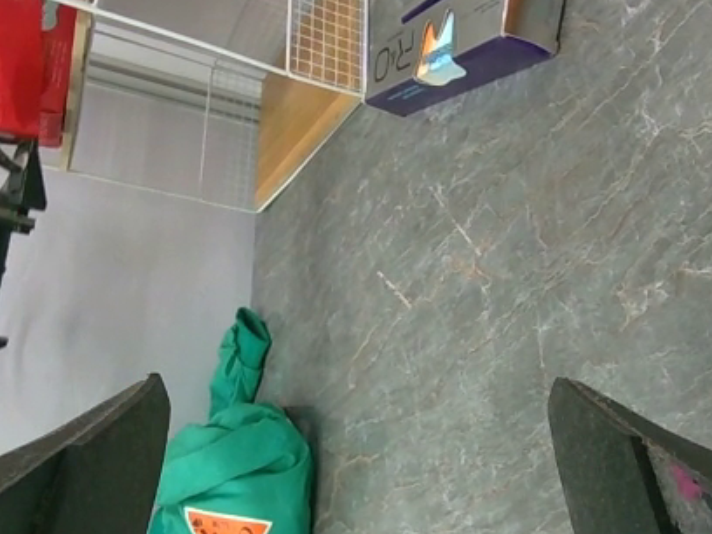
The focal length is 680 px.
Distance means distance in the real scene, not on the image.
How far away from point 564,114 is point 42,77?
1.433 ft

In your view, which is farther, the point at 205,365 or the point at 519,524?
the point at 205,365

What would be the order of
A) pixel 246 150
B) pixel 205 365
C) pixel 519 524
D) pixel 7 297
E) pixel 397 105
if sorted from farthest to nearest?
pixel 246 150
pixel 205 365
pixel 7 297
pixel 397 105
pixel 519 524

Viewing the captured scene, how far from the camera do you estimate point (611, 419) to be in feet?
0.370

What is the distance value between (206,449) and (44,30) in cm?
39.1

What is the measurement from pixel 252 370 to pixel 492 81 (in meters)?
0.462

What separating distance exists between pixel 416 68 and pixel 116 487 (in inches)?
16.46

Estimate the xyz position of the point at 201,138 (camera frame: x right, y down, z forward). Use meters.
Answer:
(-0.217, -0.179, 0.972)

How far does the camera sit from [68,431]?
0.362ft

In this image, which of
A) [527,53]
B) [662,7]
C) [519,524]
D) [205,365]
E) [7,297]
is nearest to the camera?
[662,7]

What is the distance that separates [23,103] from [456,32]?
0.361 m

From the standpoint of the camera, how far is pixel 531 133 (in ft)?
1.373

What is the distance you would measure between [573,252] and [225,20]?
634mm

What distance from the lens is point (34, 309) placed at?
0.826 m

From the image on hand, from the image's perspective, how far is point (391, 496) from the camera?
19.46 inches

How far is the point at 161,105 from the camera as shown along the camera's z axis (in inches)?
37.80

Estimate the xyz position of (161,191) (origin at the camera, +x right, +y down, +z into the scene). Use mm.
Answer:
(-260, -101, 923)

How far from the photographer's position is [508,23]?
1.296ft

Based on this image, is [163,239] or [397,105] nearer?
[397,105]

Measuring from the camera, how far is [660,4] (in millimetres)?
342

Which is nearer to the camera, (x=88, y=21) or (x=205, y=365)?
(x=88, y=21)

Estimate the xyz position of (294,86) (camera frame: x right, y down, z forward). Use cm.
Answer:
(-7.2, -21.1, 81.3)

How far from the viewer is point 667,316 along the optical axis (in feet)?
1.004
